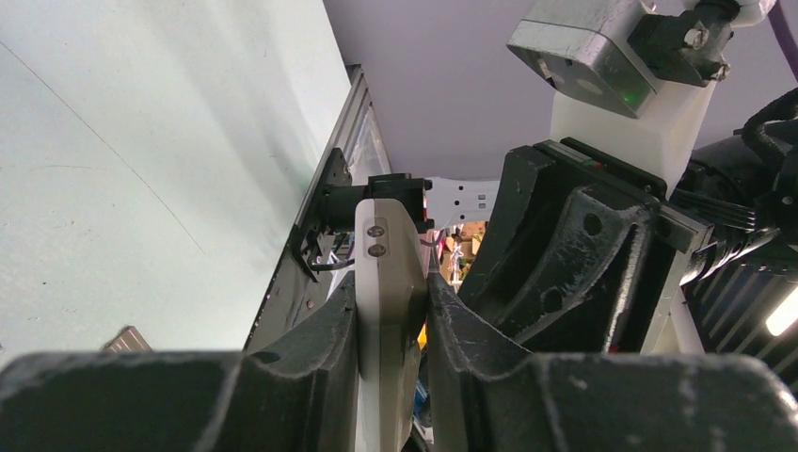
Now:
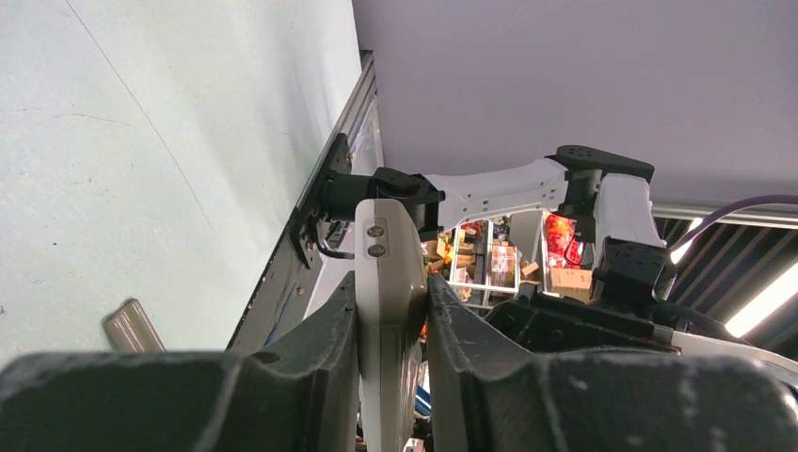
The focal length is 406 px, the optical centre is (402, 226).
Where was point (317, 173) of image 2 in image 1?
[314, 189]
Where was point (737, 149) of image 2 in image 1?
[754, 102]
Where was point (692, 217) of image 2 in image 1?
hidden
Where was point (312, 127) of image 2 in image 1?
[303, 146]
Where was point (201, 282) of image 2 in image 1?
[200, 305]
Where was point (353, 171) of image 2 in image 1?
[354, 183]
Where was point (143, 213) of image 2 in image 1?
[130, 247]
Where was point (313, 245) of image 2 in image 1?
[317, 258]
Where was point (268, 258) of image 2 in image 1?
[271, 276]
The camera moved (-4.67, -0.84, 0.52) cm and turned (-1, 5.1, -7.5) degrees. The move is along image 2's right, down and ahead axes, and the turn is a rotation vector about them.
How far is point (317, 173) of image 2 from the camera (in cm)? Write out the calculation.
Same point in image 1: (314, 189)
Lens distortion: small
With the camera's turn undone = (314, 189) rotated by (1, -5.1, 7.5) degrees = (281, 167)
Disparity in x = 281 - 317 = -36 px
Pixels from centre = 281 - 402 = -121 px
Depth = (focal length * move right - pixels from centre * move ahead) / disparity = (406 * (-4.67) - (-121) * 0.52) / (-36) = (-1896.02 - (-62.92)) / (-36) = -1833.1 / (-36) = 50.9 cm
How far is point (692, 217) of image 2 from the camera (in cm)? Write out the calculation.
Same point in image 1: hidden, so can't triangulate
Depth by eye: about 81.2 cm
